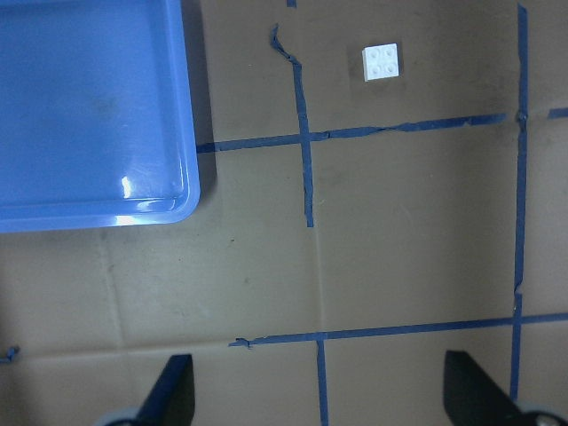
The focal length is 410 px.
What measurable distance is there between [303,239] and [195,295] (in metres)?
0.15

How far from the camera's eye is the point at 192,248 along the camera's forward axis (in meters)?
0.48

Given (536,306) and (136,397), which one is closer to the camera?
(536,306)

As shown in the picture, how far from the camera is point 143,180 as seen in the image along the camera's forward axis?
46.6cm

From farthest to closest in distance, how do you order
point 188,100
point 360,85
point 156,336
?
point 156,336 → point 360,85 → point 188,100

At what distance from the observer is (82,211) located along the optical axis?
459 millimetres

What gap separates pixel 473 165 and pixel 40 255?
51.4 centimetres

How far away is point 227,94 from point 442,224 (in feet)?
0.93

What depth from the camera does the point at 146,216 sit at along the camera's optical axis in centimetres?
44.3

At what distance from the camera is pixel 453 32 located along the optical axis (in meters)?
0.43

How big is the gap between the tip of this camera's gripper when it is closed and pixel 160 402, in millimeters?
66

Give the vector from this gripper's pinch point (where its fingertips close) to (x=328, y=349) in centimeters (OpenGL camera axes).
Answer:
(3.8, -11.2, -34.9)

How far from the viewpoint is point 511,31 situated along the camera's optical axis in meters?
0.43

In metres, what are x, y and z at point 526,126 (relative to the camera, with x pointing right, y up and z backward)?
(0.261, 0.092, -0.450)

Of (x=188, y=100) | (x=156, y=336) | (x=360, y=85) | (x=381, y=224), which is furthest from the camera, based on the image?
(x=156, y=336)

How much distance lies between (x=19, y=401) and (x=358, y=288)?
1.520ft

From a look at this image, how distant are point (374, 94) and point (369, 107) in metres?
0.01

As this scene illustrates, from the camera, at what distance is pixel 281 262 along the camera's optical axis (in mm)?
486

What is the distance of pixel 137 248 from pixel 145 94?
17.6 centimetres

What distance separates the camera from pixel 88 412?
531 mm

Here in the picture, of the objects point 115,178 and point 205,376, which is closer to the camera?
point 115,178

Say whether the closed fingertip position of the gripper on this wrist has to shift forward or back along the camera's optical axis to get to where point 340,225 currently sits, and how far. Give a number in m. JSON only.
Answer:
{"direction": "forward", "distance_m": 0.316}

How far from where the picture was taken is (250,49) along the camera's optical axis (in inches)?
17.22

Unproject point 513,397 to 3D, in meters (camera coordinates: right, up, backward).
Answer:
(0.285, -0.238, -0.519)

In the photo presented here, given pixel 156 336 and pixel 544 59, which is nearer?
pixel 544 59

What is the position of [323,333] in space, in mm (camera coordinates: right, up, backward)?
(42, -151, -504)

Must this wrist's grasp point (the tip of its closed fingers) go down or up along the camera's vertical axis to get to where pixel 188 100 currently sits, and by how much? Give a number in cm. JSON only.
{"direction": "up", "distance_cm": 17.1}
